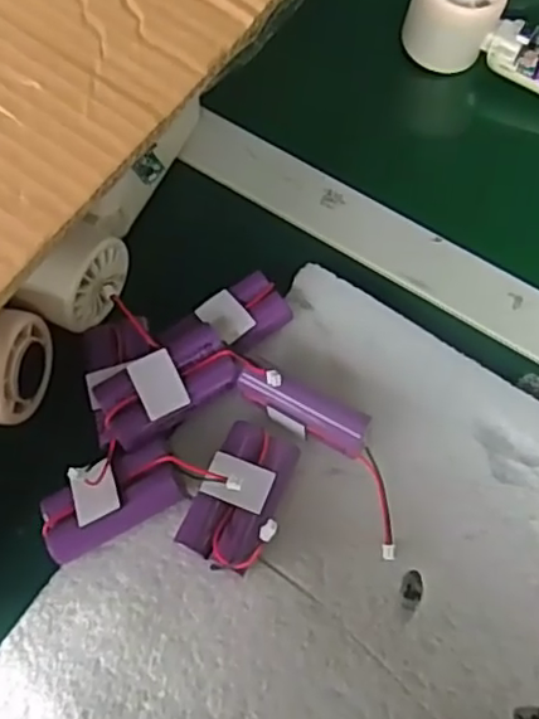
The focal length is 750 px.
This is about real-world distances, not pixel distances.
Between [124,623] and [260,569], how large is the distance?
0.07 metres

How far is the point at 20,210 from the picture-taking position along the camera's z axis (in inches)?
10.30

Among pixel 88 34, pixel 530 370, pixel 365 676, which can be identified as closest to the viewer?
pixel 88 34

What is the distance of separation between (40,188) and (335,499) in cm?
19.8

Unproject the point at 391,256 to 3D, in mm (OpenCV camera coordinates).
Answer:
(71, -60, 431)

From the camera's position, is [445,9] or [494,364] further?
[445,9]

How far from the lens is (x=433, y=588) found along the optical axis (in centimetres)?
34.8

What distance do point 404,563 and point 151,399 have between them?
142mm

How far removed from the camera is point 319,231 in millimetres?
442

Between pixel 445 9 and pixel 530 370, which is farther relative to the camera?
pixel 445 9

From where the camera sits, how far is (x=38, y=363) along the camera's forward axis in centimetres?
38.9

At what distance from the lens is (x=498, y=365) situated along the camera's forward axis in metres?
0.40

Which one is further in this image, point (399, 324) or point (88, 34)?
point (399, 324)

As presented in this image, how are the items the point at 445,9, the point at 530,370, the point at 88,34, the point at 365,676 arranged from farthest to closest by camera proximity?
the point at 445,9, the point at 530,370, the point at 365,676, the point at 88,34

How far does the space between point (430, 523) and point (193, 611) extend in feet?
0.39

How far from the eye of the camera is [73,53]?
28.5 cm

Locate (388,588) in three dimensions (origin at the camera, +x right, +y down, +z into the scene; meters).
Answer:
(0.055, 0.106, 0.347)

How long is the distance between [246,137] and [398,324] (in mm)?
169

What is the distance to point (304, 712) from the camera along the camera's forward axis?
32.8 cm

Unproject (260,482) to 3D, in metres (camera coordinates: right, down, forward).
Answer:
(-0.004, 0.057, 0.349)

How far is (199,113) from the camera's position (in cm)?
47.0

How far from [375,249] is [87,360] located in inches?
6.84

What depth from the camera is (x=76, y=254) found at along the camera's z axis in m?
0.38
